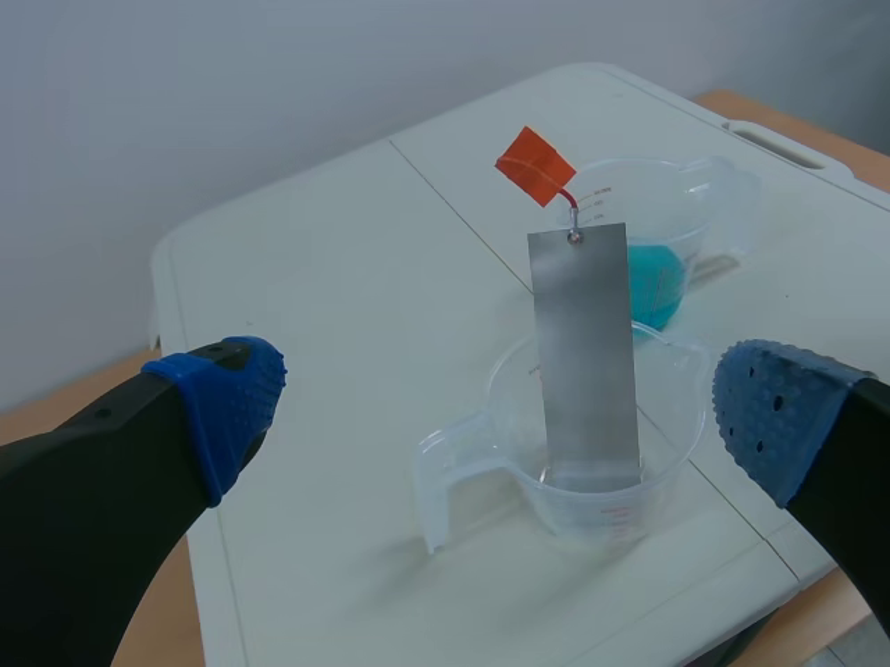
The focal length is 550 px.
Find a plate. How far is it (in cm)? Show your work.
Position in the image: (586, 349)
Edges: (538, 362), (634, 355)
Size in the image = sqrt((634 - 538)^2 + (362 - 355)^2) = 96 px
Real size: about 4.5 cm
Depth = focal length * real size / size in the image = 550 * 4.5 / 96 = 25.8 cm
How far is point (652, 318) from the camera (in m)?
0.360
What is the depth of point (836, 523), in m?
0.080
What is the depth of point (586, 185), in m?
0.375
